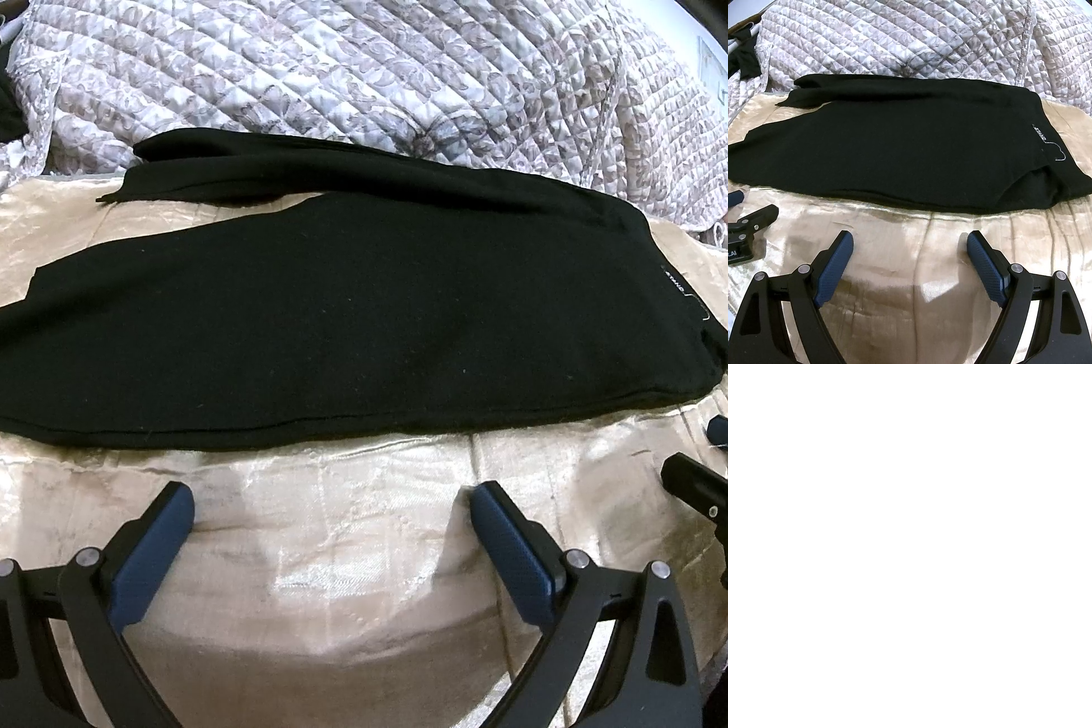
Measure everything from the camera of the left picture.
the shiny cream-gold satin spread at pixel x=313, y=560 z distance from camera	90 millimeters
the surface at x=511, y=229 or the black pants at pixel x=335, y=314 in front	The black pants at pixel x=335, y=314
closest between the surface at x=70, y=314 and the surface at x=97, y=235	The surface at x=70, y=314
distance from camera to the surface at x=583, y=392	131 millimeters
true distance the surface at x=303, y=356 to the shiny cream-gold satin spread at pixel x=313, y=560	75 millimeters
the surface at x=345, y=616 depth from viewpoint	78 millimeters
